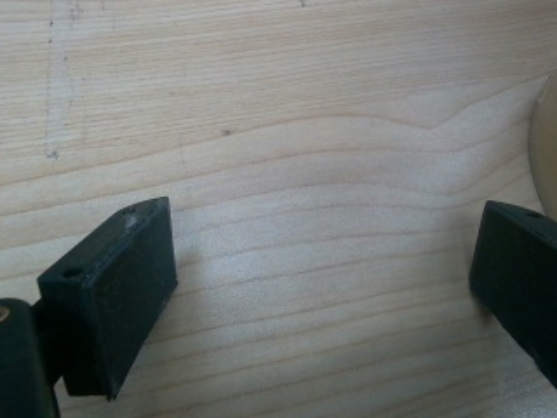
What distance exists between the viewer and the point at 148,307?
78 millimetres

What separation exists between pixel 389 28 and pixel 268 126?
65mm

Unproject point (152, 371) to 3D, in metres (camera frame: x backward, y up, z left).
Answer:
(-0.092, -0.039, 0.030)

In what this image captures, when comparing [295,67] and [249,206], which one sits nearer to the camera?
[249,206]

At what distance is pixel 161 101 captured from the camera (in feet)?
0.42

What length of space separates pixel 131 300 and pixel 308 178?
63mm

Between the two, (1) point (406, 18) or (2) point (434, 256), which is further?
(1) point (406, 18)

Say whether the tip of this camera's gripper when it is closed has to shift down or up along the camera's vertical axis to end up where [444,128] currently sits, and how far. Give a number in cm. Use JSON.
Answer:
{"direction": "up", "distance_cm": 3.4}

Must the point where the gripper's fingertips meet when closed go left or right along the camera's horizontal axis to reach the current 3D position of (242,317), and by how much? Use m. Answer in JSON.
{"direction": "left", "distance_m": 0.022}

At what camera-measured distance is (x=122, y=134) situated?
0.406 feet

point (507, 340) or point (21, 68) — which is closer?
point (507, 340)

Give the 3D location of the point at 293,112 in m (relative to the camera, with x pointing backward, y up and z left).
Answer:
(-0.126, 0.032, -0.005)

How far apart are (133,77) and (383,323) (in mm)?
116

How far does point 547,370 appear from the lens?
0.220ft

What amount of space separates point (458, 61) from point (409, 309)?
0.09 m

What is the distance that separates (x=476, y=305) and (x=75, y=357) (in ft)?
0.30

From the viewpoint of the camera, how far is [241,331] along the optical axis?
0.10m

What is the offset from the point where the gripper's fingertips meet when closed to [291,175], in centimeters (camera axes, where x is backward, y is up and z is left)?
(-0.2, 1.8, 0.9)

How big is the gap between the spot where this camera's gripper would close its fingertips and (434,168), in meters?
0.04

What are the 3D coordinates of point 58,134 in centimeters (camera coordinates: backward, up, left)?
(-12.4, 2.4, 7.1)

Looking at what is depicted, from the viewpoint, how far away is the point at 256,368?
3.61 inches

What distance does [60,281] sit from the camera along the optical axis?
6.0 centimetres

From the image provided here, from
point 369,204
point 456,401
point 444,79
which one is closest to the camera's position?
point 456,401

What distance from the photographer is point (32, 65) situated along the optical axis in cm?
13.8

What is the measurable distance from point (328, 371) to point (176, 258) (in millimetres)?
49

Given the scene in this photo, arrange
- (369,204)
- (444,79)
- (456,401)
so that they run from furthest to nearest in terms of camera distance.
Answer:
(444,79) > (369,204) > (456,401)

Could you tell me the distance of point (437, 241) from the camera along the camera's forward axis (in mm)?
105
